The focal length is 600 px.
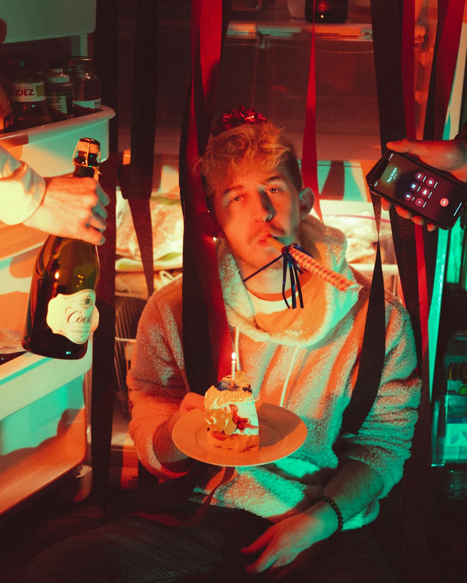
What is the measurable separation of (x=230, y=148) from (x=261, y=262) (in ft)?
0.86

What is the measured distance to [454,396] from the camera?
67.1 inches

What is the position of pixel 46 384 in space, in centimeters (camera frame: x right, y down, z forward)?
(-45, 22, 143)

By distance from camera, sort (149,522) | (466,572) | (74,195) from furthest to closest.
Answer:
(466,572), (149,522), (74,195)

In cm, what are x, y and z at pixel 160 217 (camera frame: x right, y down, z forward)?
(-21, -21, 172)

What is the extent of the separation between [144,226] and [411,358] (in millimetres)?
711

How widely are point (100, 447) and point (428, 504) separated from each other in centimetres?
85

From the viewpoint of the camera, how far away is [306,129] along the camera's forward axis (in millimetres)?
1283

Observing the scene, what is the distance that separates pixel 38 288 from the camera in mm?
1130

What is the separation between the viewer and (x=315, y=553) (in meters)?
1.27

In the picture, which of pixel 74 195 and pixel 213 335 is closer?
pixel 74 195

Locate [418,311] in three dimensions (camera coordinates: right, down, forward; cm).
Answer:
(44, 5, 142)

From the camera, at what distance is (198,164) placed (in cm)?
133

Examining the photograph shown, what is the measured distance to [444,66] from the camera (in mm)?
1234

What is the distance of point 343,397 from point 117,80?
92 cm

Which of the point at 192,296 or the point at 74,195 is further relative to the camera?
the point at 192,296

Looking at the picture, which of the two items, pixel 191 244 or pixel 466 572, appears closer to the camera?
pixel 191 244

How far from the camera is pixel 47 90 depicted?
1.18 meters

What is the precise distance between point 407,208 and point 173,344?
64 centimetres

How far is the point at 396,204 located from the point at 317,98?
50 centimetres

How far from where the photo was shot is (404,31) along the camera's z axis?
120 cm

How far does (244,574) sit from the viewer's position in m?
1.28

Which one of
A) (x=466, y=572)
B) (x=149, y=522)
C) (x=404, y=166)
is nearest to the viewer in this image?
(x=404, y=166)
